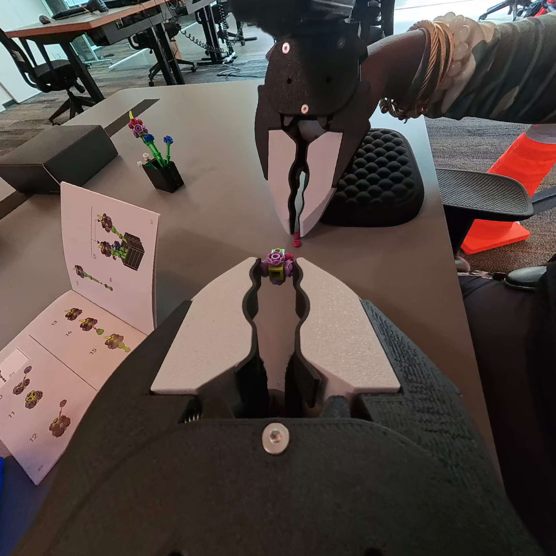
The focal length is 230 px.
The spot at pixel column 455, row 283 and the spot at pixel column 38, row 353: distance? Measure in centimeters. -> 34.8
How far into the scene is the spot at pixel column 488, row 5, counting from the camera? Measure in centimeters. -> 307.8
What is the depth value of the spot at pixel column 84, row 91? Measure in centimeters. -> 251.5
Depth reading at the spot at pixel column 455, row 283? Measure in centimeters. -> 19.0
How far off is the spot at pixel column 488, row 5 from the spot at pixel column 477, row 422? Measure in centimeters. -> 540.9
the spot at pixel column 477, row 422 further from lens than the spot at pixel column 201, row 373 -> yes
